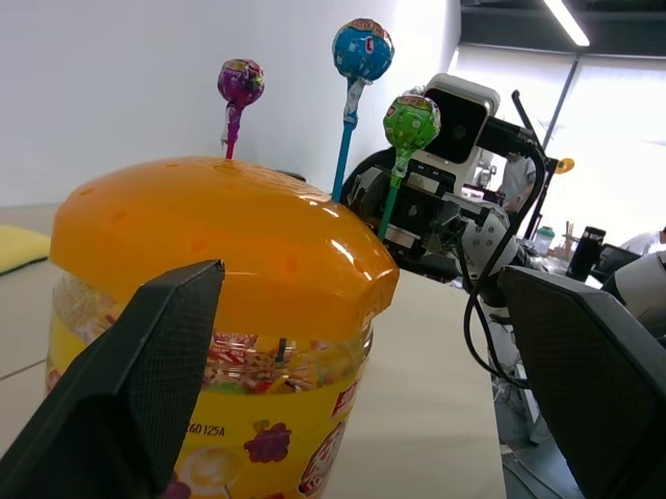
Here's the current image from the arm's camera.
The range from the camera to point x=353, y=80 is 182 millimeters.
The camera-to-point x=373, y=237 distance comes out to 188 millimeters.
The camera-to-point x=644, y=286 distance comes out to 372 millimeters.
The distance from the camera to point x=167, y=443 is 68 millimeters.
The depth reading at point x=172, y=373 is 70 millimeters.
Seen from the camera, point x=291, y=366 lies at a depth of 143 millimeters.
